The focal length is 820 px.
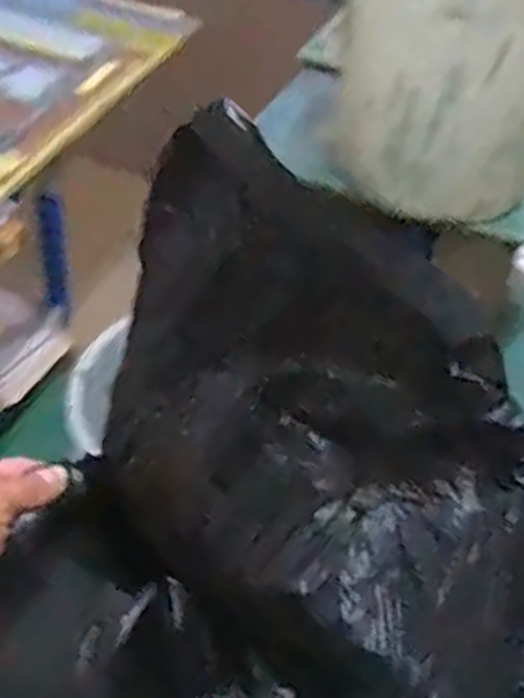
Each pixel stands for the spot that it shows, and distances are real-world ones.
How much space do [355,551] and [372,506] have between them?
0.078ft

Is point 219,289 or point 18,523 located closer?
point 219,289

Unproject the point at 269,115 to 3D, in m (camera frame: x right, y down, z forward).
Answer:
(0.015, -0.517, 1.952)

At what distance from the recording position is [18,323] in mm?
1999

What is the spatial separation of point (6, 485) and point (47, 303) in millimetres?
1619

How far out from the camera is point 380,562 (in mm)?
351

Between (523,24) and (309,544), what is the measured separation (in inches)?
47.91

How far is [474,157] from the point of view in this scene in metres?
1.56

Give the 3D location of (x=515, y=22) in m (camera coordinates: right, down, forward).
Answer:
(0.387, -0.491, 1.354)

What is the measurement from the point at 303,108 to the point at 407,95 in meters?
0.47

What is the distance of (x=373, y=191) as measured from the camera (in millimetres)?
1693

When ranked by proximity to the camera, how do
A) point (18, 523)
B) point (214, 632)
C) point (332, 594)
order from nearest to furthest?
point (332, 594)
point (214, 632)
point (18, 523)

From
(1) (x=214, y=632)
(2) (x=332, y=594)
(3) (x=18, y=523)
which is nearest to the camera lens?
(2) (x=332, y=594)

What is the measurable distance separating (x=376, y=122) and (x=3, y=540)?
132.2cm

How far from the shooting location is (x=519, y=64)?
141.8 cm

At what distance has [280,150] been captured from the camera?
1.98m

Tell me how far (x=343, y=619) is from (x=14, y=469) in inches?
9.41

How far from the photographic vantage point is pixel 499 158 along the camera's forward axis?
158.9 centimetres

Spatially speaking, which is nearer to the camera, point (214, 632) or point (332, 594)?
point (332, 594)

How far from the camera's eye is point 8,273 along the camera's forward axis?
1890mm

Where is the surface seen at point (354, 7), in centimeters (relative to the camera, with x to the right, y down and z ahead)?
(15.5, -56.9, 149.7)

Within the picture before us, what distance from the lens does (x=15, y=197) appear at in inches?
49.00
